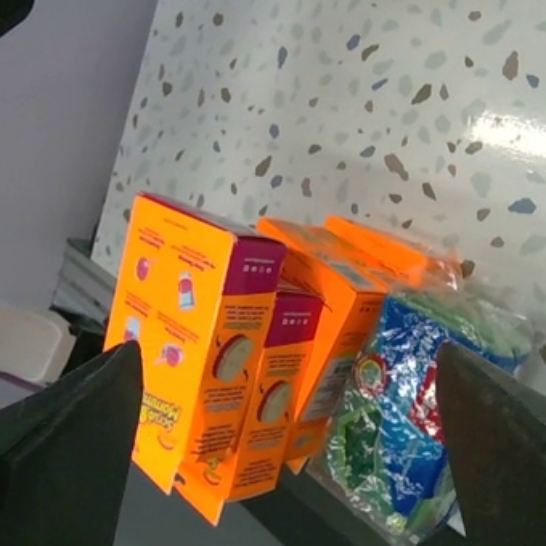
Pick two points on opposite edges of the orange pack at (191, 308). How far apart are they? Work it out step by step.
Real size ≈ 15.5 cm
Edges: (154, 481), (212, 216)
Apparent size = √((212 - 154)² + (481 - 216)²) = 271 px
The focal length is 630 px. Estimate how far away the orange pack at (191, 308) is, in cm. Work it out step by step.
Depth = focal length · real size / apparent size = 630 · 15.5 / 271 = 36.0 cm
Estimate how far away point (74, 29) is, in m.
0.768
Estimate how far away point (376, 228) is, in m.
0.524
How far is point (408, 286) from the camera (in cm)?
38.8
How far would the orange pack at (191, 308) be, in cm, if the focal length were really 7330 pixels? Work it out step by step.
Depth = focal length · real size / apparent size = 7330 · 15.5 / 271 = 419.2 cm
